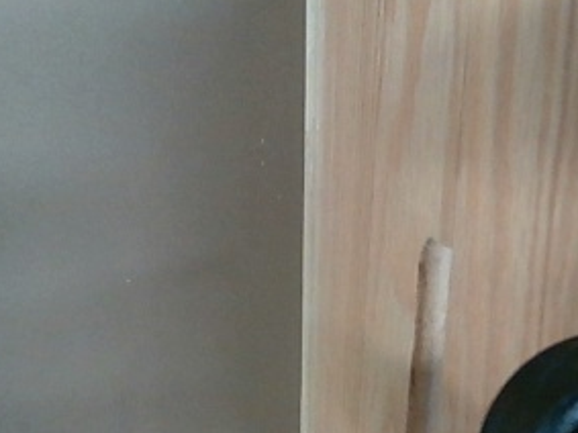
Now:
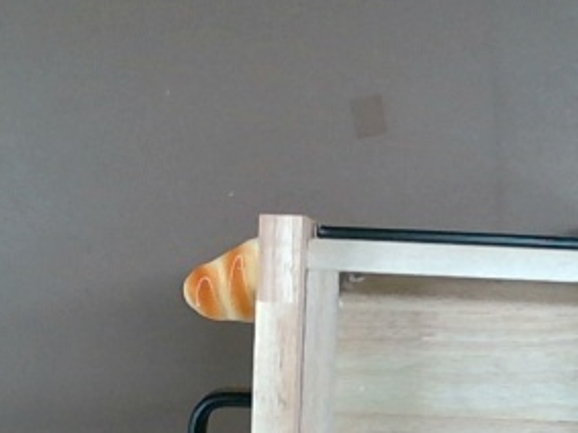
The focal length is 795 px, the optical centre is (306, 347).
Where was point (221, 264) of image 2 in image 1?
out of view
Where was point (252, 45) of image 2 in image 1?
out of view
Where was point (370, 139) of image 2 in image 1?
out of view
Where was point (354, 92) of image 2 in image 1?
out of view
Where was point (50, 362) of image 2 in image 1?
out of view
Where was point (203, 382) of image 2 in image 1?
out of view
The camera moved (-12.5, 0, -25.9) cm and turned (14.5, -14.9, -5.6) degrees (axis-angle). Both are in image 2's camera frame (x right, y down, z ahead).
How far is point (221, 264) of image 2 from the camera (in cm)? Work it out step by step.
Match in image 1: out of view, so can't triangulate
Depth ≈ 58.2 cm
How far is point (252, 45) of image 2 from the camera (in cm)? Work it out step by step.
Match in image 1: out of view, so can't triangulate
Depth ≈ 59.0 cm
